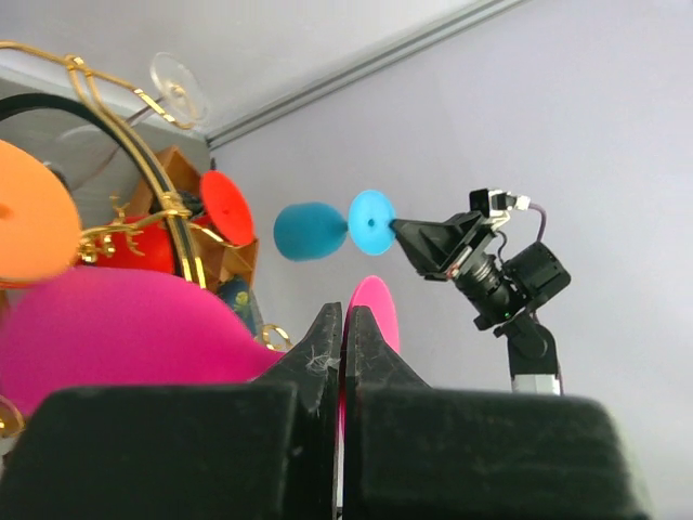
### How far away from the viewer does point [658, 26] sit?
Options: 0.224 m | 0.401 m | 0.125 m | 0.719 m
0.719 m

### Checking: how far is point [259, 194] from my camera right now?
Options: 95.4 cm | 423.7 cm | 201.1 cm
95.4 cm

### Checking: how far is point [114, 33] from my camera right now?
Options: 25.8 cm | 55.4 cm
55.4 cm

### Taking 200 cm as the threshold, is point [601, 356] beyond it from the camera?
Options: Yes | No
No

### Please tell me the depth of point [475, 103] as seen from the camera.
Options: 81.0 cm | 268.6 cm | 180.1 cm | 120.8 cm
81.0 cm

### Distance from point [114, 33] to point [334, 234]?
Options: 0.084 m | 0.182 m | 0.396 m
0.396 m

